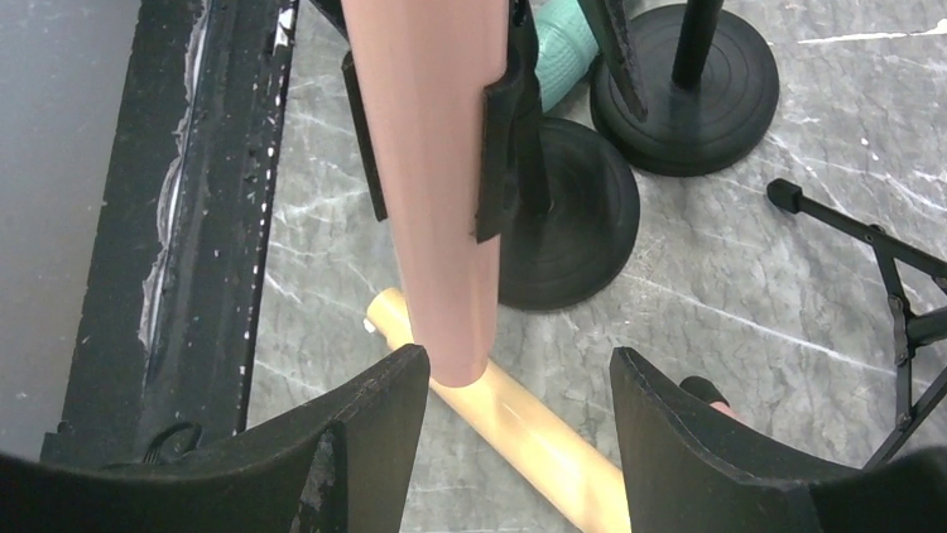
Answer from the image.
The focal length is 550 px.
remaining stroke from the jaw tips to the round-based stand @ (x=567, y=244) - 14 centimeters.
TCP lateral offset to the round-based stand @ (x=567, y=244) - 2 centimeters to the right.
